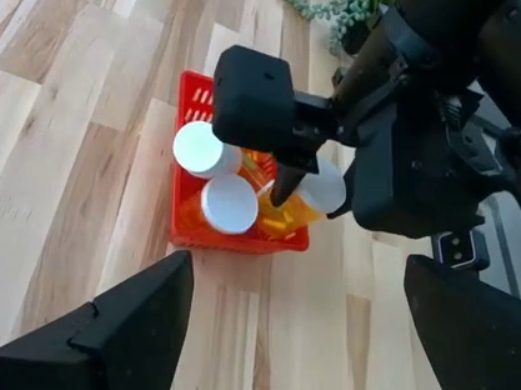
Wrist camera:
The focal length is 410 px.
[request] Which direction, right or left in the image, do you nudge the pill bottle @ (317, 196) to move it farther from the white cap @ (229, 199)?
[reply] Right
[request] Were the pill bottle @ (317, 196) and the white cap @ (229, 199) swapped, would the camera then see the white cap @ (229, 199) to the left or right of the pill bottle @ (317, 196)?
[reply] Right
